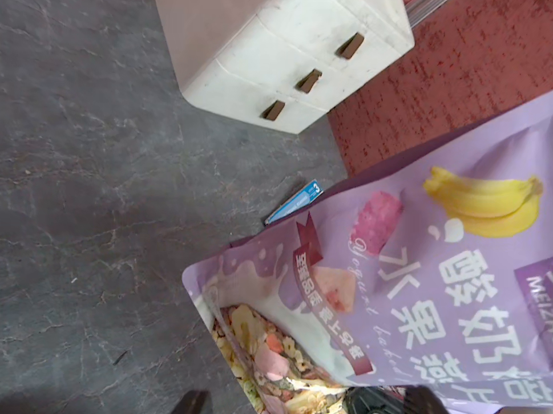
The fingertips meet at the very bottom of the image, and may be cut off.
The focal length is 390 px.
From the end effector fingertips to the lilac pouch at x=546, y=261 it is 9.8cm.
